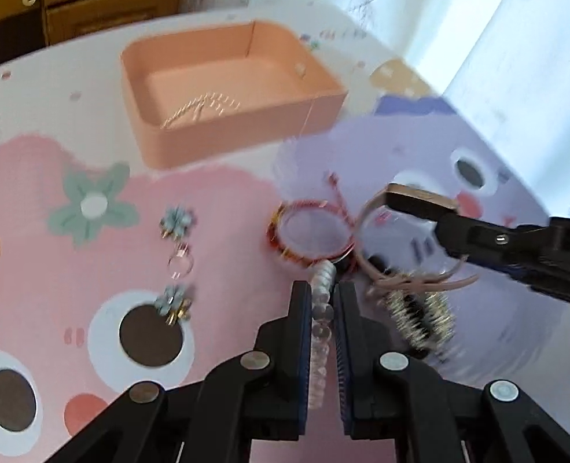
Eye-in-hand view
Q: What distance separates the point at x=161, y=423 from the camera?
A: ~70mm.
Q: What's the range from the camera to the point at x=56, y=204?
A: ~228mm.
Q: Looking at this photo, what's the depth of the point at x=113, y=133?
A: ~271mm.
